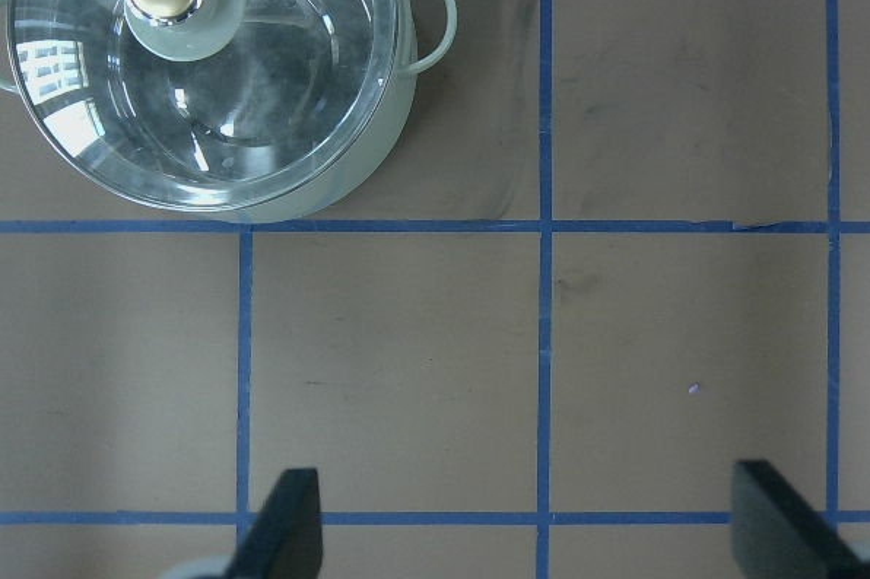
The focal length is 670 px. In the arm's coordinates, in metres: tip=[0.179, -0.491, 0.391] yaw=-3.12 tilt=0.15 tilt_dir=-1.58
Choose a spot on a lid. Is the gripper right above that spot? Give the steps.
Lid: pixel (199, 79)
Going straight down, the gripper lands at: (486, 328)
Offset right in the image ≈ -0.205 m
Offset up in the image ≈ 0.188 m
Image right, in the arm's axes = (cos(yaw), sin(yaw)) = (cos(-3.12), sin(-3.12)) = (-1.000, -0.022)
Image up, in the arm's axes = (-sin(yaw), cos(yaw)) = (0.022, -1.000)
Move = offset right × image right + offset up × image up = -0.205 × (-1.000, -0.022) + 0.188 × (0.022, -1.000) = (0.209, -0.183) m
Goal = tip + move = (0.179, -0.491) + (0.209, -0.183) = (0.388, -0.674) m
Distance to move = √(0.209² + (-0.183)²) = 0.278 m
Lined up (within 0.02 m)? 0.278 ≥ 0.02, so no
